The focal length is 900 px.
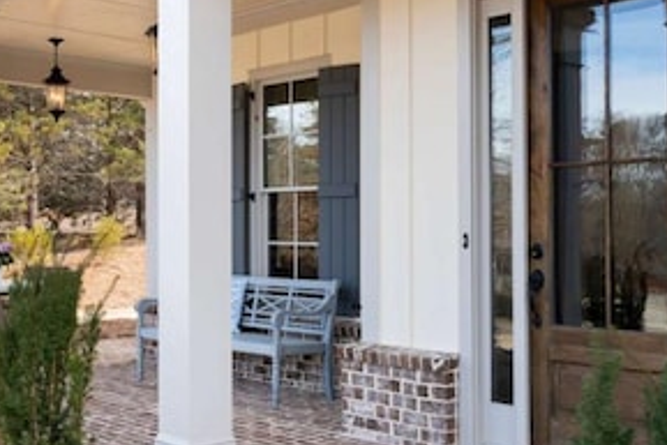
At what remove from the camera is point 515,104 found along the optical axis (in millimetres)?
4173

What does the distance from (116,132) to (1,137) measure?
2165 millimetres

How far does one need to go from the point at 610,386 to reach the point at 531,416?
2.69 metres

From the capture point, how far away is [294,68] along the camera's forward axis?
653 centimetres

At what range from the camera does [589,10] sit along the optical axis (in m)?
4.03

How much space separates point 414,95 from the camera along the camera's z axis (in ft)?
15.2

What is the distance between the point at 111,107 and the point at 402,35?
13497 mm

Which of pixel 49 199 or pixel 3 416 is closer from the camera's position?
pixel 3 416

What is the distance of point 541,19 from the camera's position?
4167mm

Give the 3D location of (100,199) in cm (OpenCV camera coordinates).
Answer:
(-483, -47, 1866)

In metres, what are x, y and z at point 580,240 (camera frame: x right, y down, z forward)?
(1.10, 0.08, 4.03)

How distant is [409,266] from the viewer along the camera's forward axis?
4.63 m

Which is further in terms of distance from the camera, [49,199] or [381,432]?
[49,199]

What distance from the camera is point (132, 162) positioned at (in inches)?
685

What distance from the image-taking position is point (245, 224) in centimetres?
699

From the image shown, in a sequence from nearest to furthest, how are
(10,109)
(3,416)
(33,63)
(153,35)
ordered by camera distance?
(3,416) → (153,35) → (33,63) → (10,109)

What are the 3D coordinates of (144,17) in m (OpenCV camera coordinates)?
(-1.37, -1.48, 6.55)

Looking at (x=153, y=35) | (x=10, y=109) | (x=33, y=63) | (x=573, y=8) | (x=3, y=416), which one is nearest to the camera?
(x=3, y=416)

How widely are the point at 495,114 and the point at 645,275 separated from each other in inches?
41.5

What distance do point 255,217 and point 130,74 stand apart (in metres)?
2.50

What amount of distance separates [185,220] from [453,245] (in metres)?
1.42

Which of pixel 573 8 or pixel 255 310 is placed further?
pixel 255 310

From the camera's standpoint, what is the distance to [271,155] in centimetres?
691
